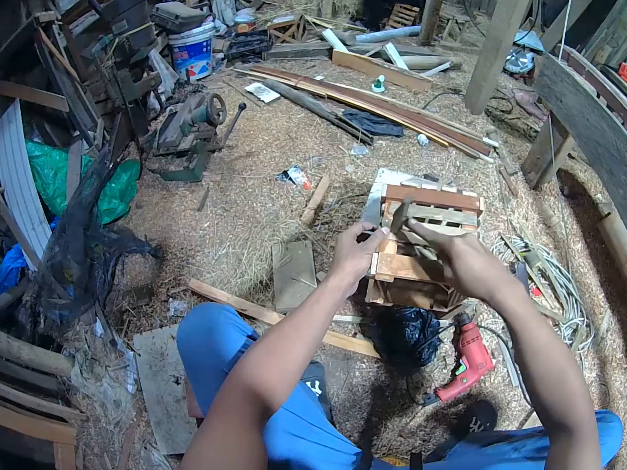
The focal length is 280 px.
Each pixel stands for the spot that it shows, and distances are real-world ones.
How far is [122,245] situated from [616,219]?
1925 millimetres

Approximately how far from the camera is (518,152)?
970 mm

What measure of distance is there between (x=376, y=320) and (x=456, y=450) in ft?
1.351

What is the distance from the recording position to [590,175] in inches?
31.37

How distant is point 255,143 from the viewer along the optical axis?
1127 mm

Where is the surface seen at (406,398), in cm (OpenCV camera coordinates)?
(22.5, 43.0, 61.7)

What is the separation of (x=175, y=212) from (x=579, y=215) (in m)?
1.544

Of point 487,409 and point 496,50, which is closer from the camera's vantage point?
point 487,409

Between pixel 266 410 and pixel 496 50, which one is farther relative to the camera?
pixel 496 50

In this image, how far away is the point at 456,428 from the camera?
55.1 centimetres

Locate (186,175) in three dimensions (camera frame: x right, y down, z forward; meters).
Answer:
(-0.472, -0.213, 0.945)

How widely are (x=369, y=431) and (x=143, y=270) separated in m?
0.876

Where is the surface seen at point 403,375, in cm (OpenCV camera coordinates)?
(22.6, 37.2, 65.0)

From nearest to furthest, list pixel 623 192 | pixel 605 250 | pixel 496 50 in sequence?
pixel 623 192
pixel 605 250
pixel 496 50

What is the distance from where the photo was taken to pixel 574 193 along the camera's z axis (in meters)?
0.772

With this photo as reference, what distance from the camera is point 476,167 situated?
0.985m

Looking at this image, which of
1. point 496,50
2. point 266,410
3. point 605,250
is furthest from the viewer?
point 496,50

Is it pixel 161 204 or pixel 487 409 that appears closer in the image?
pixel 487 409

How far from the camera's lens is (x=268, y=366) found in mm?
322

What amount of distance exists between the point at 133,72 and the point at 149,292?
716 mm

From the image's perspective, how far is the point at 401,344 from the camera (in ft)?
2.236

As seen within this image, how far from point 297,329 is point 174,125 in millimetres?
908

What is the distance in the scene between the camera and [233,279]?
0.824 meters
